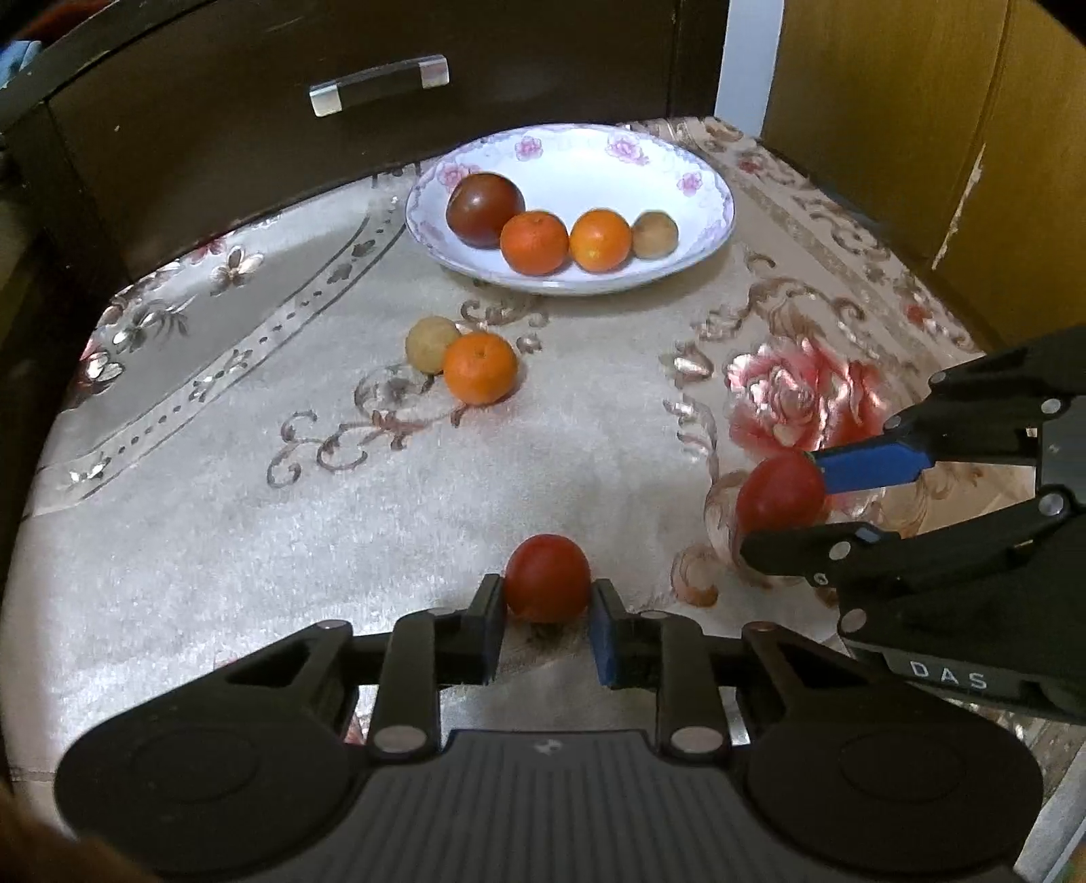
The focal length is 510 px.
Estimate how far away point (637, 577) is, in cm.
17.2
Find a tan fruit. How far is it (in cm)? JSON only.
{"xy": [432, 335], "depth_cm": 20.8}
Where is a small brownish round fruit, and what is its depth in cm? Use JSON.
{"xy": [484, 200], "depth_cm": 22.9}
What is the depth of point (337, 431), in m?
0.21
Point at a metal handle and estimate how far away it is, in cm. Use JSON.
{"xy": [398, 78], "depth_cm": 23.3}
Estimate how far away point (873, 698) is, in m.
0.06
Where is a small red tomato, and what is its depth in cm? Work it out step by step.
Position in the image: (548, 577)
Edge pixels: (547, 534), (547, 623)
Size in pixels = 623 − 534 = 89 px
Actual size ≈ 2.6 cm
Distance from the camera = focal length × actual size ÷ size in pixels = 510 × 2.6 ÷ 89 = 14.9 cm
